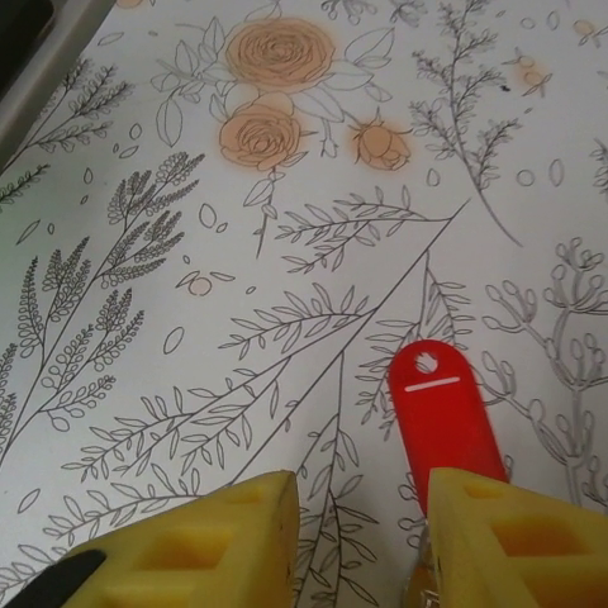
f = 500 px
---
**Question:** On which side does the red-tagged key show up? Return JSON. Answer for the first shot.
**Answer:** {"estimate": "right"}

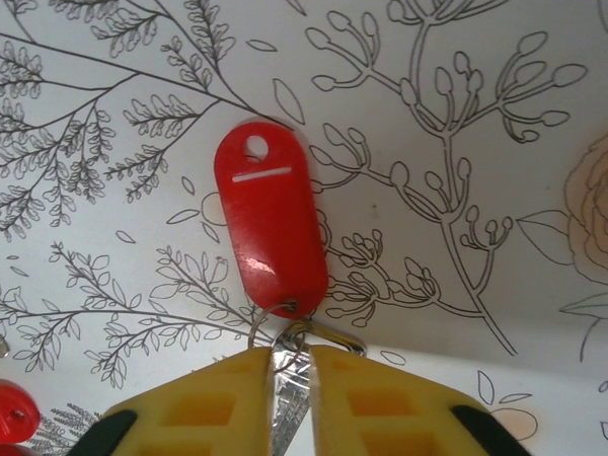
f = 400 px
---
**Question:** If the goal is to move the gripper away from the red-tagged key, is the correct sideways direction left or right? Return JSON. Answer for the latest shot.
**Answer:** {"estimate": "right"}

